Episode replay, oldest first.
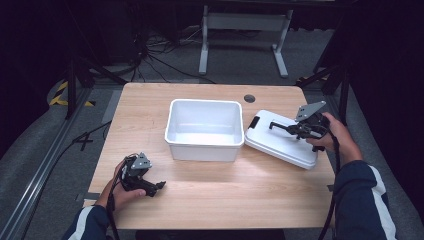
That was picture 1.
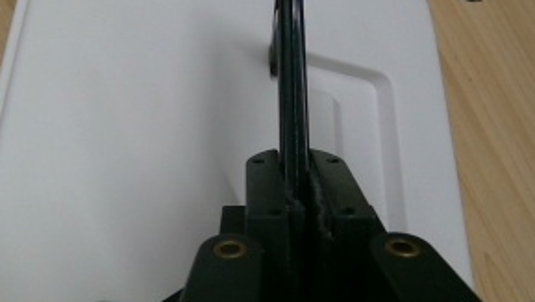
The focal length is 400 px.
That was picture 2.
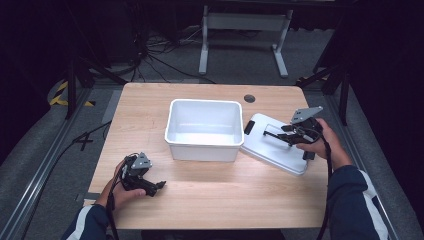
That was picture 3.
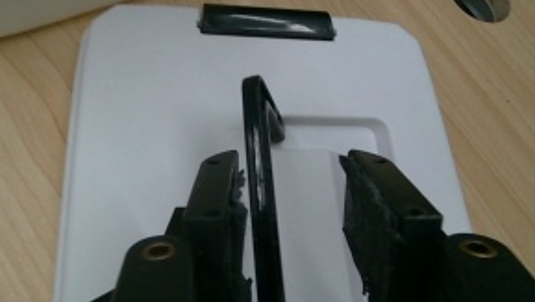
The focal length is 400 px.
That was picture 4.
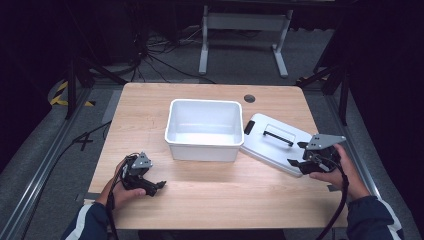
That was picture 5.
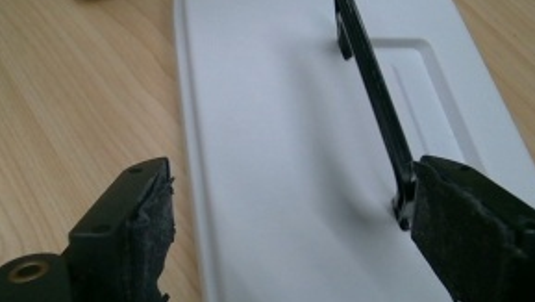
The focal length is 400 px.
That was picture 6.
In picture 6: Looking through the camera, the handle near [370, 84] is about 17 cm away.
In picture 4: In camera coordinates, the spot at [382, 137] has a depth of 20 cm.
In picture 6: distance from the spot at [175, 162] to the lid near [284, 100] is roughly 6 cm
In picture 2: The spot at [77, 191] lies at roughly 14 cm from the camera.
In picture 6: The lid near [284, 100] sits 20 cm from the camera.
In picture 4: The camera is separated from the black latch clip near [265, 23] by 20 cm.
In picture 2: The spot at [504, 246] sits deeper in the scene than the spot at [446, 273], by 18 cm.
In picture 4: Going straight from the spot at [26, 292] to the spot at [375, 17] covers 24 cm.
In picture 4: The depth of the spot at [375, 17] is 26 cm.
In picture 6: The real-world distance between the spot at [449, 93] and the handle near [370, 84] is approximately 8 cm.
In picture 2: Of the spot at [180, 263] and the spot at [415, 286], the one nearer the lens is the spot at [415, 286].
